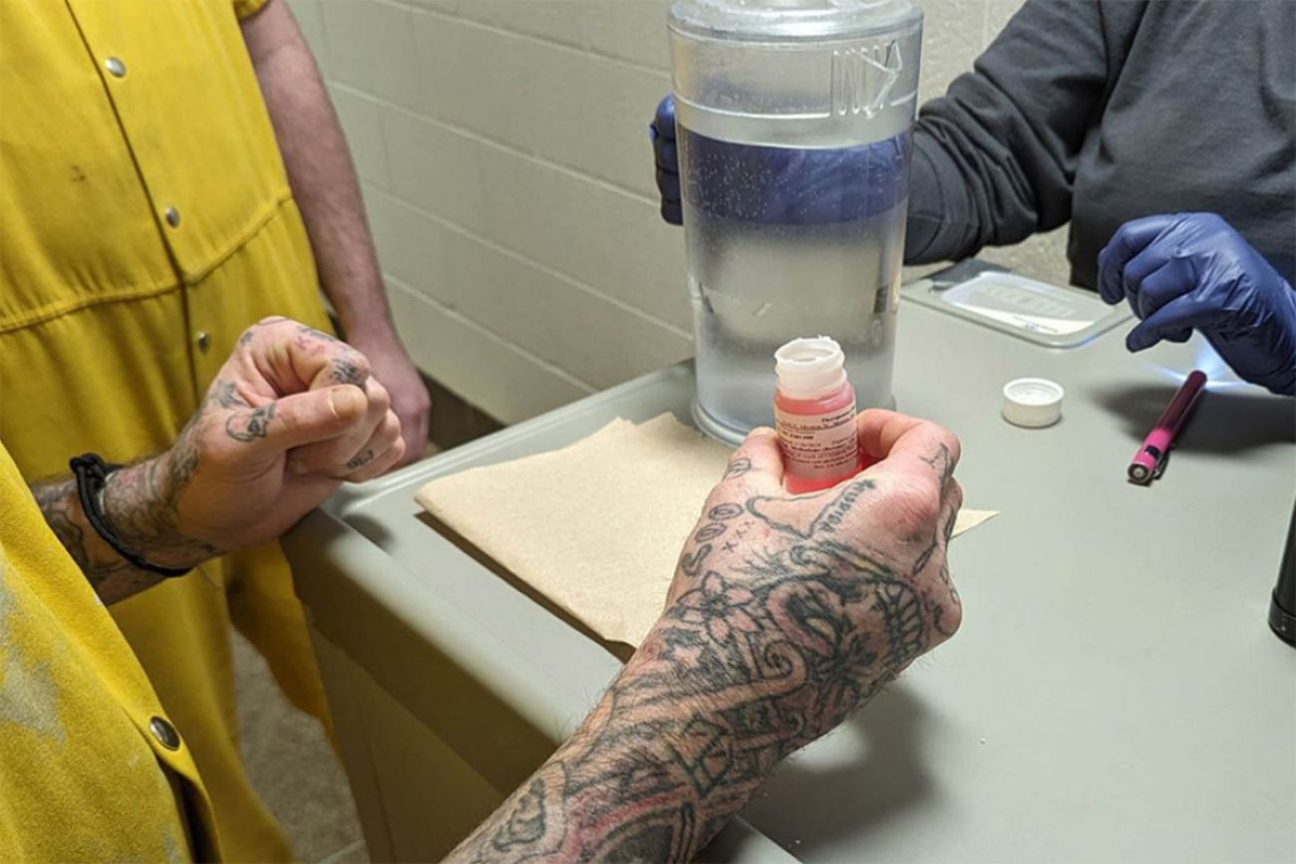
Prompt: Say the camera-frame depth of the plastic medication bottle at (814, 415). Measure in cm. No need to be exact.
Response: Somewhere near 70 centimeters.

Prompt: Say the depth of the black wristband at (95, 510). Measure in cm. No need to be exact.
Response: Somewhere near 88 centimeters.

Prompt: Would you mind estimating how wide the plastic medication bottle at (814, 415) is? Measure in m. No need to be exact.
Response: 0.03 meters wide.

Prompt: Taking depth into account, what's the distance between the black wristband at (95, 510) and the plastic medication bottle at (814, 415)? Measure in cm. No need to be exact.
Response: The distance is about 38 centimeters.

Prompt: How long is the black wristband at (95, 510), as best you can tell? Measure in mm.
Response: Around 72 millimeters, longest side.

